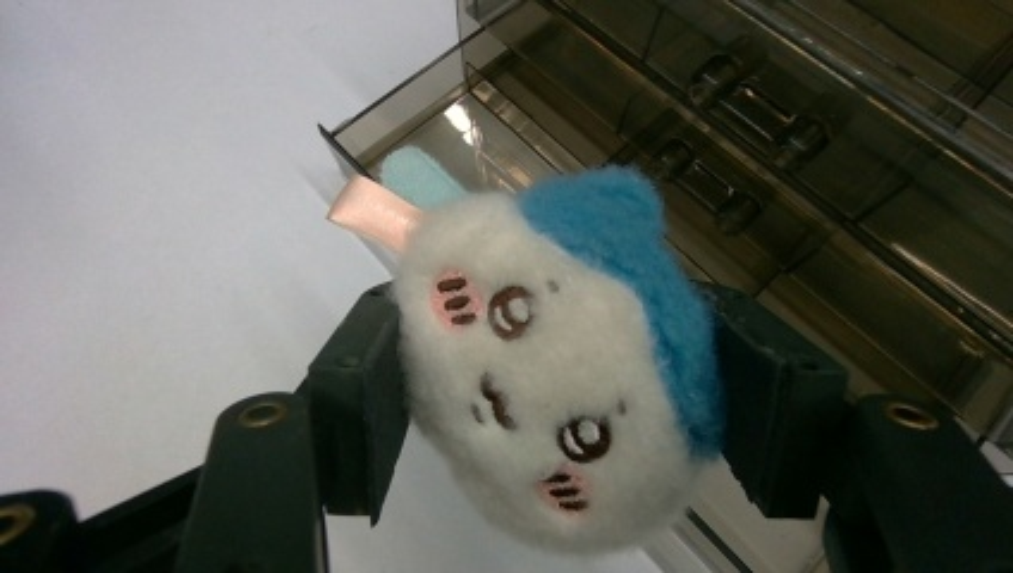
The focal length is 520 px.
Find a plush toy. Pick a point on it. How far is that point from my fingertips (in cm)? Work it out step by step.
Where the fingertips would meet: pixel (546, 316), depth ≈ 11.2 cm
Plush toy: pixel (557, 352), depth ≈ 6.3 cm
Ahead = object depth - fingertip depth = 6.3 - 11.2 = -4.9 cm
Right of the fingertips ≈ -0.2 cm
Down from the fingertips ≈ 0.2 cm
Straight-line distance = √(ahead² + right² + down²) = √((-4.9)² + (-0.2)² + 0.2²) = 4.9 cm
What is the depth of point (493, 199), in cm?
7.7
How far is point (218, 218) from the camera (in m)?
0.209
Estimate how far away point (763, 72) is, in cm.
12.3
